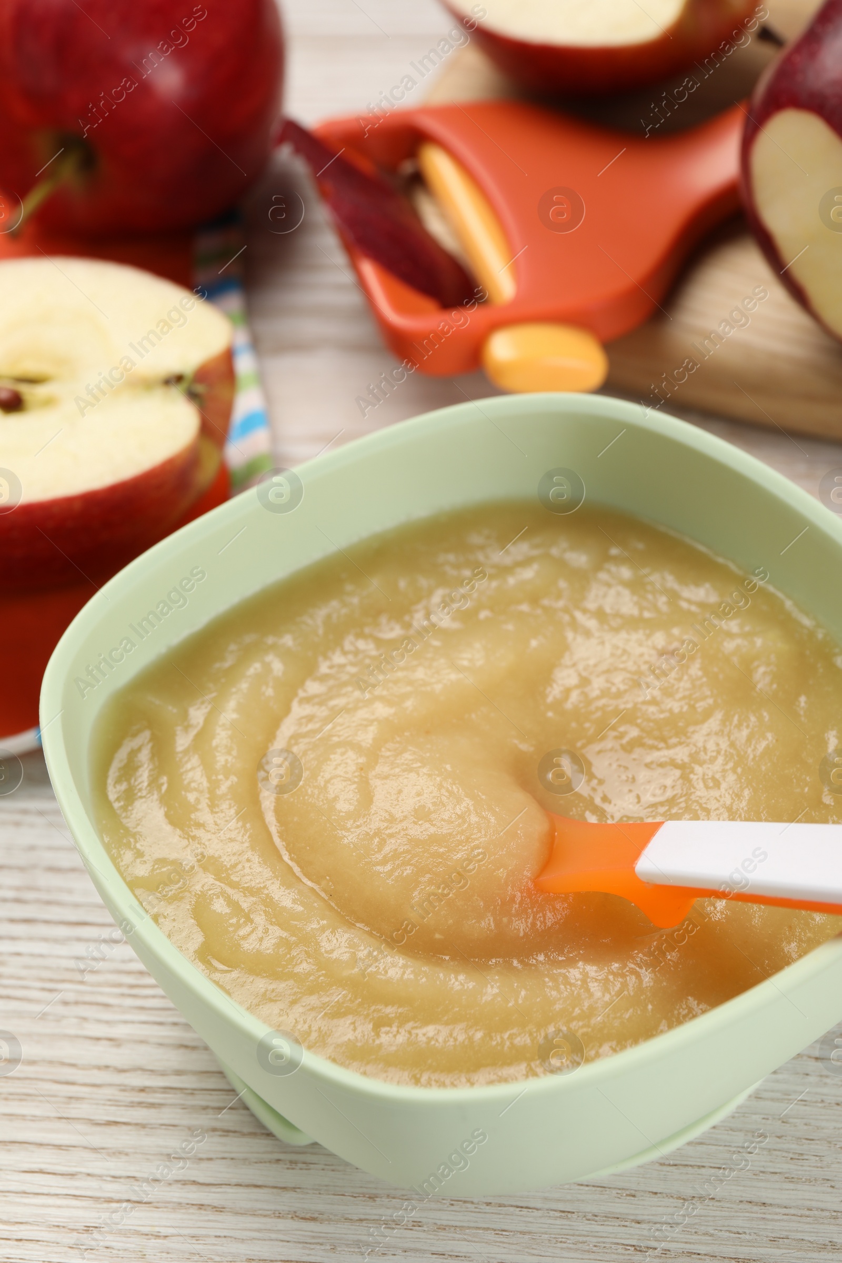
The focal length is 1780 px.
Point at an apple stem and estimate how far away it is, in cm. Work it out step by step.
Position in the image: (52, 181)
Opposite edges: (9, 234), (84, 144)
Size in pixels = √((84 − 9)² + (234 − 144)²) = 117 px
Real size ≈ 2.7 cm
Depth = focal length × real size / size in pixels = 1780 × 2.7 / 117 = 41.1 cm
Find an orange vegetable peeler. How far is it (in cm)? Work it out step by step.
Position in the image: (543, 234)
Opposite edges: (358, 268), (736, 196)
Size in pixels = √((736 − 358)² + (268 − 196)²) = 385 px
Real size ≈ 8.8 cm
Depth = focal length × real size / size in pixels = 1780 × 8.8 / 385 = 40.7 cm
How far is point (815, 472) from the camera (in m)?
0.397
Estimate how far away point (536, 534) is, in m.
0.341
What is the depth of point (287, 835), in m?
0.304
